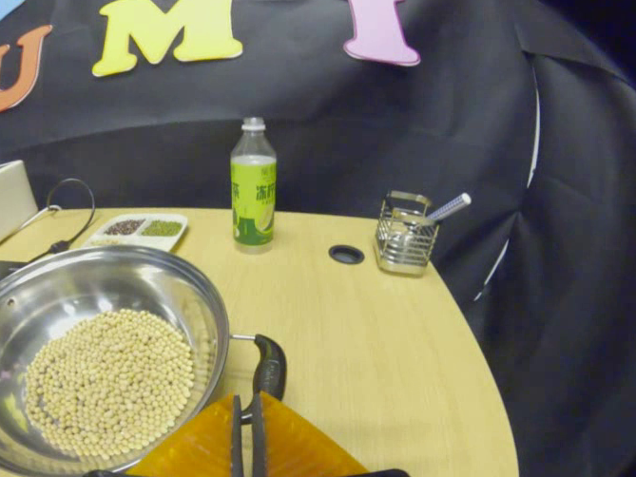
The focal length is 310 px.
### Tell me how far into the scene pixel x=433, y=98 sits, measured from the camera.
61.5 centimetres.

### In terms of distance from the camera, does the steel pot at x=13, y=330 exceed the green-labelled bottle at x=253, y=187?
No.

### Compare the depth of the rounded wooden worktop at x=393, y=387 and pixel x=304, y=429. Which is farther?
The rounded wooden worktop at x=393, y=387.

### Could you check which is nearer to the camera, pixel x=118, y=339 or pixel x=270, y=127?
Pixel x=118, y=339.

